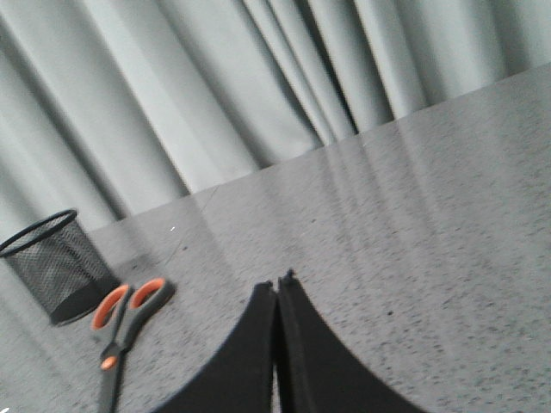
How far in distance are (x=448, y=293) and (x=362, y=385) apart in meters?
0.207

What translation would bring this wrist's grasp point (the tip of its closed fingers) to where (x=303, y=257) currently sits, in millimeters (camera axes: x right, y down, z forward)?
(21, 20, 245)

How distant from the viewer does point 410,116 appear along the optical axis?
0.608 metres

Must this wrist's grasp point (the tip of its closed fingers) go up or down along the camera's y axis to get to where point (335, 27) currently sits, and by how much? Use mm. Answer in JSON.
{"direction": "up", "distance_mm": 275}

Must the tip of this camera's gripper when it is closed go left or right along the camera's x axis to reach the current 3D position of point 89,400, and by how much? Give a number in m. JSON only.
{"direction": "left", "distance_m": 0.136}

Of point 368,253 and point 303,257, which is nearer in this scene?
point 368,253

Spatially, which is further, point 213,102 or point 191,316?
point 213,102

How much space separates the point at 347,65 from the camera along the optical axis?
0.626m

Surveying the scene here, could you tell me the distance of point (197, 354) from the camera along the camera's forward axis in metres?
0.301

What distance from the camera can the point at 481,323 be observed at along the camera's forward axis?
0.223 meters

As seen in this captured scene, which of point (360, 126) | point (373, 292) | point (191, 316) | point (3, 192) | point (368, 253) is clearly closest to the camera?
point (373, 292)

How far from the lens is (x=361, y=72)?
0.628 metres

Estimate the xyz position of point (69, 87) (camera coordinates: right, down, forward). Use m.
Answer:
(-0.329, -0.173, 0.668)

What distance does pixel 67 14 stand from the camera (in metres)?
0.650

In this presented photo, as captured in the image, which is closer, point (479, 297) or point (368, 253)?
point (479, 297)

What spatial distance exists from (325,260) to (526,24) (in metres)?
0.478

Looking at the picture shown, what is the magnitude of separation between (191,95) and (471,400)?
0.574m

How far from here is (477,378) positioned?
196 millimetres

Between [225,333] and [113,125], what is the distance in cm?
51.3

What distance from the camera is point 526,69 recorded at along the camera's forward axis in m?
0.605

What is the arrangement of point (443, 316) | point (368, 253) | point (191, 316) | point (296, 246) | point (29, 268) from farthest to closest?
point (29, 268), point (296, 246), point (191, 316), point (368, 253), point (443, 316)

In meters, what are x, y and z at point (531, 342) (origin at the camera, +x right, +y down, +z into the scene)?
(0.119, 0.069, 0.200)

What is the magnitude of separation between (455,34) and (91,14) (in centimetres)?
52.7

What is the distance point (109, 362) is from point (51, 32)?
0.538 m

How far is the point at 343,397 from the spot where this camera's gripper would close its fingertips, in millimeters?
55

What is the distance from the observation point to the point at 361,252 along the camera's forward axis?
1.093 feet

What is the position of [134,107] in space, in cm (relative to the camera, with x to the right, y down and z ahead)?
(-24.0, -15.1, 70.5)
